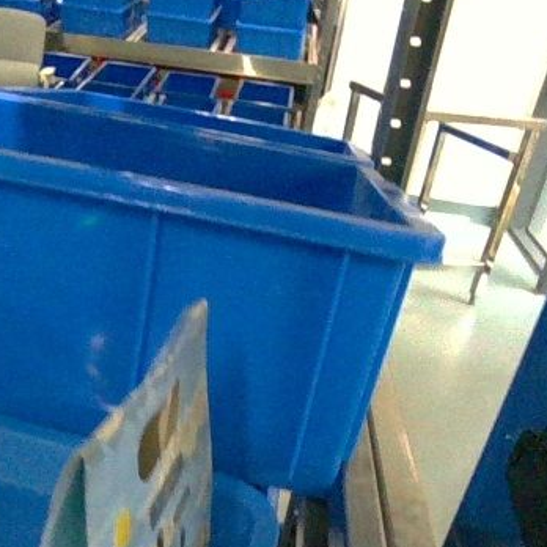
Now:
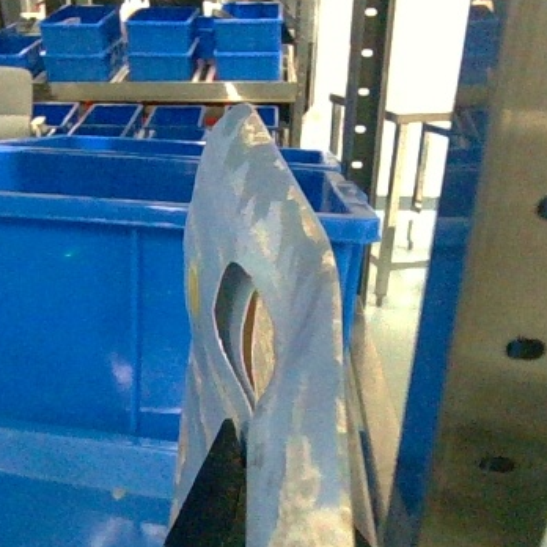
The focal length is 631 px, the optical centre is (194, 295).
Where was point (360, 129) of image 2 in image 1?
[396, 124]
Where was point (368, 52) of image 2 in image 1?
[417, 41]
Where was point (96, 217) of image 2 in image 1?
[106, 192]
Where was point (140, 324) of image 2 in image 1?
[141, 319]
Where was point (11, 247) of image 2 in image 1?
[4, 214]
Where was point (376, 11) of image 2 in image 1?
out of view
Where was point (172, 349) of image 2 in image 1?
hidden
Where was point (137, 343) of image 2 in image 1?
[135, 339]
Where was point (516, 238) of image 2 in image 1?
out of view
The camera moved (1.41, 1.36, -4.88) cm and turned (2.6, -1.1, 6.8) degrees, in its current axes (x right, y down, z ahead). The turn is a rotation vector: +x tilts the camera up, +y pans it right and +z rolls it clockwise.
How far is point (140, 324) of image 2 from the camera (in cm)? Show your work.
Match in image 1: (141, 319)
Lens distortion: small
With the camera's turn undone = (141, 319) rotated by (-2.6, 1.1, -6.8) degrees = (158, 353)
Parallax in y = 353 - 324 = 29 px
Pixels from centre = 353 - 295 = 58 px
Depth = (focal length * move down - pixels from centre * move ahead) / parallax = (631 * 1.36 - 58 * (-4.88)) / 29 = (858.16 - (-283.04)) / 29 = 1141.2 / 29 = 39.4 cm
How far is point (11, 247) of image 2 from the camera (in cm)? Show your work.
Match in image 1: (4, 214)
Lens distortion: small
With the camera's turn undone = (4, 214) rotated by (-2.6, 1.1, -6.8) degrees = (11, 265)
Parallax in y = 265 - 247 = 18 px
Pixels from centre = 265 - 295 = -30 px
Depth = (focal length * move down - pixels from centre * move ahead) / parallax = (631 * 1.36 - (-30) * (-4.88)) / 18 = (858.16 - 146.4) / 18 = 711.76 / 18 = 39.5 cm
